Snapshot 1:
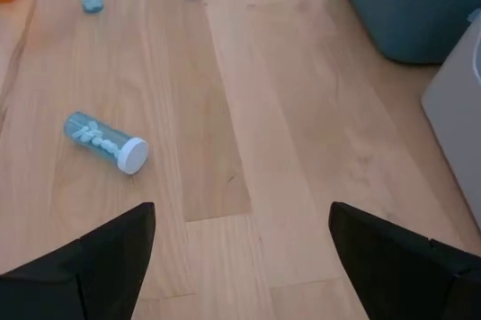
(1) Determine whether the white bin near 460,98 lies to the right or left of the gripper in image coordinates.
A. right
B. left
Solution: A
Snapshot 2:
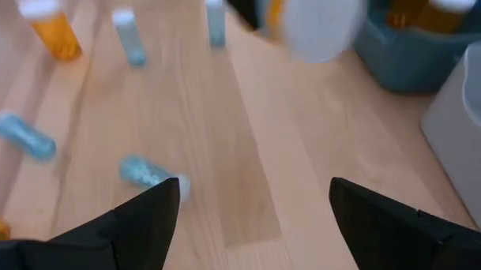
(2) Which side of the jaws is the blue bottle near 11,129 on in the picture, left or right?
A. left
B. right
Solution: A
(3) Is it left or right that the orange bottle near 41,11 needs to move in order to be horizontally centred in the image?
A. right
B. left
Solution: A
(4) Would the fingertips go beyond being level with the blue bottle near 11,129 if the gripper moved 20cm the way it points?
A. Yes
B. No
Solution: A
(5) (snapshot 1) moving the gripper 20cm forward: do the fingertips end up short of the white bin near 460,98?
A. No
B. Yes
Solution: A
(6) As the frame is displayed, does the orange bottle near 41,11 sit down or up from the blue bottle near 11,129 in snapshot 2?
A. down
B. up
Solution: B
